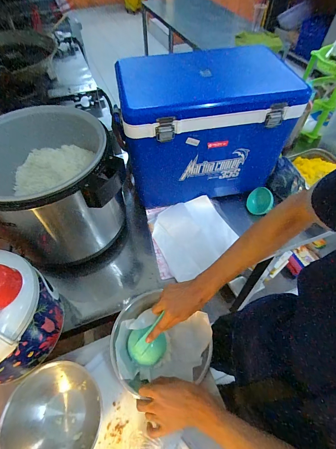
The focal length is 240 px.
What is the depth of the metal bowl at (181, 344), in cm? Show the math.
Edges: (138, 296), (138, 398)
Real size ≈ 25.6 cm
Size in the image = 398 - 296 = 102 px
Depth = focal length · real size / size in the image = 240 · 25.6 / 102 = 60.2 cm
